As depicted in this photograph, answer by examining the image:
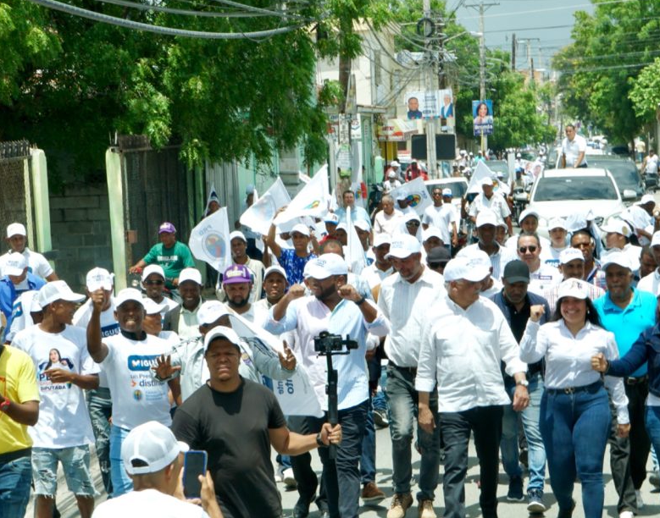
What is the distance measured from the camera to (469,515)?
9.22 m

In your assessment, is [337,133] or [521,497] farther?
[337,133]

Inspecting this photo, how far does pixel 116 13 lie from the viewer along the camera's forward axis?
1970cm

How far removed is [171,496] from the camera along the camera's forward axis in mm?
4533

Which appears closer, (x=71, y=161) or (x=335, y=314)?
(x=335, y=314)

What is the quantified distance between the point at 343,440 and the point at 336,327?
0.76 metres

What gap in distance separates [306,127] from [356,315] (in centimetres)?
1336

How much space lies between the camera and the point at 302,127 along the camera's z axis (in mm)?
21588

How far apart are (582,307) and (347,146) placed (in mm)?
25140

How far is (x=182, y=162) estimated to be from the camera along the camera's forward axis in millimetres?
21902

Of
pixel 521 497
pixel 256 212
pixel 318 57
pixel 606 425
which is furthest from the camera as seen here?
pixel 318 57

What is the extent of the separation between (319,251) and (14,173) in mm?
4930

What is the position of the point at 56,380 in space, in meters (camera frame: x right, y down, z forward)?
(-1.60, 0.71, 7.70)

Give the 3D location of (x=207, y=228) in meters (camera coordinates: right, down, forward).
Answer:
(-1.24, -0.31, 13.22)

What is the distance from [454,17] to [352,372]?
150ft

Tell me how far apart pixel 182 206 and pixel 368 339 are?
14.5m

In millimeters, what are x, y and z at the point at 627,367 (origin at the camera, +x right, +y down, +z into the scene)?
(1814, 664, 7919)

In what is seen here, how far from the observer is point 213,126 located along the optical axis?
20092 mm

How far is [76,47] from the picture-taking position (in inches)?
746

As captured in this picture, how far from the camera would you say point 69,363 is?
8.10 m

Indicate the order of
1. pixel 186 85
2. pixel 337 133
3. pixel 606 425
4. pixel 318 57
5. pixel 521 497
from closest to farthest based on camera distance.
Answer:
pixel 606 425
pixel 521 497
pixel 186 85
pixel 318 57
pixel 337 133

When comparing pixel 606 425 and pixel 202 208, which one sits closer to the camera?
pixel 606 425

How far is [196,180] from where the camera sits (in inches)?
962
